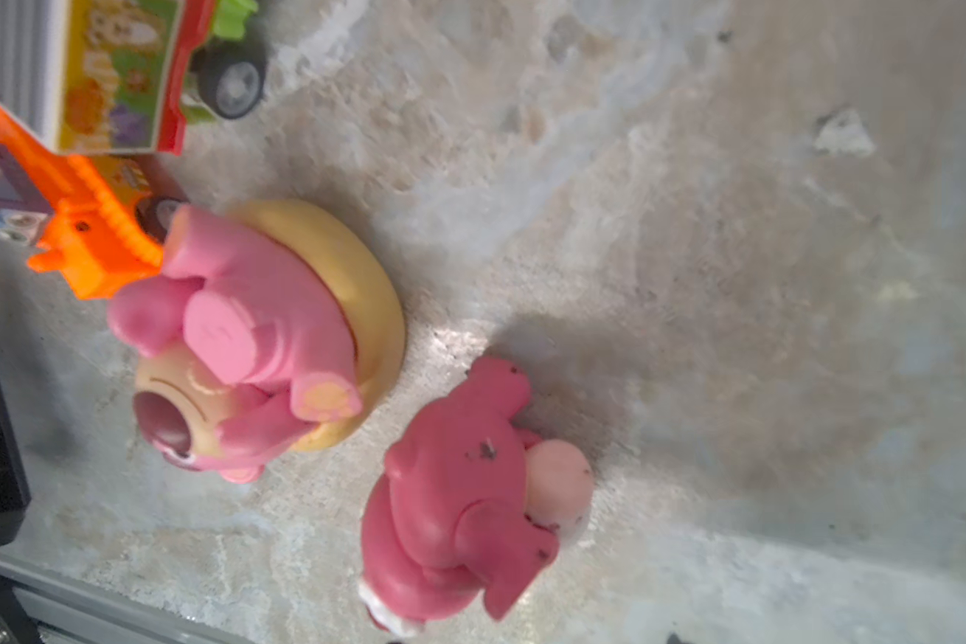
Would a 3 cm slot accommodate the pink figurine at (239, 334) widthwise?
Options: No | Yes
No

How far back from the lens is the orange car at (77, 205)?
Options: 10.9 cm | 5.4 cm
10.9 cm

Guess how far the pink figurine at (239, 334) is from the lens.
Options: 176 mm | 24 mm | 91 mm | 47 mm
91 mm

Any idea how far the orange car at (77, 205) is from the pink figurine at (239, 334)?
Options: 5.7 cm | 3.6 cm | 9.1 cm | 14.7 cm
5.7 cm

